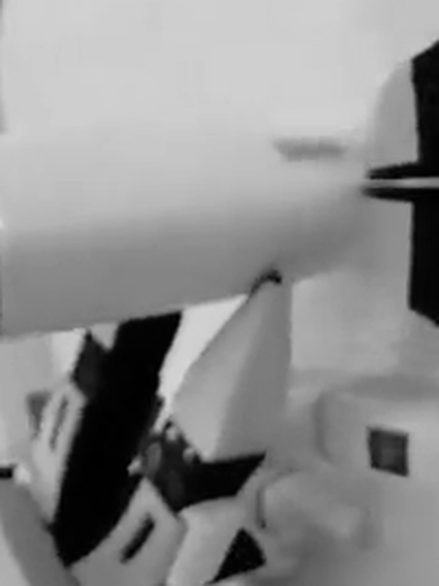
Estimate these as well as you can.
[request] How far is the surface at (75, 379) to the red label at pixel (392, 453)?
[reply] 116 mm
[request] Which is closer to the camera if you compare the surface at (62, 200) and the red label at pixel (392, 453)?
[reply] the surface at (62, 200)
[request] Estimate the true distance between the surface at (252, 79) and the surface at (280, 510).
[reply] 183 mm
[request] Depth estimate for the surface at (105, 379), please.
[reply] 162 mm
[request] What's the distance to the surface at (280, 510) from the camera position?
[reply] 178 mm
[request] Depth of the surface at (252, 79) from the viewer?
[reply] 185 mm
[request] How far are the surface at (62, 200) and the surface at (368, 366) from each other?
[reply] 126 mm
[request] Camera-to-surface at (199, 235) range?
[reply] 99 mm
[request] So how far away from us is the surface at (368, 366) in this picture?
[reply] 166 mm
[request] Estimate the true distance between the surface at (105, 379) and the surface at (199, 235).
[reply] 85 mm
